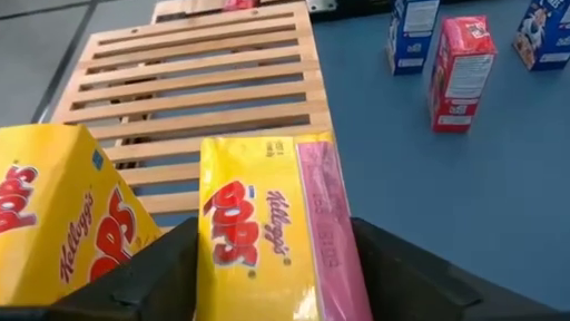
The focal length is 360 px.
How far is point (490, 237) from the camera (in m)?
0.366
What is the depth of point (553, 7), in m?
0.446
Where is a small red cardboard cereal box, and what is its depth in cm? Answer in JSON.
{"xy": [465, 48], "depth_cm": 37.0}
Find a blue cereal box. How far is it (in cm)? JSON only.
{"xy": [554, 26], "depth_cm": 44.6}
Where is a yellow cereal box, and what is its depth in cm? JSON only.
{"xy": [42, 221], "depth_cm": 10.8}
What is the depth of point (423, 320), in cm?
6.8
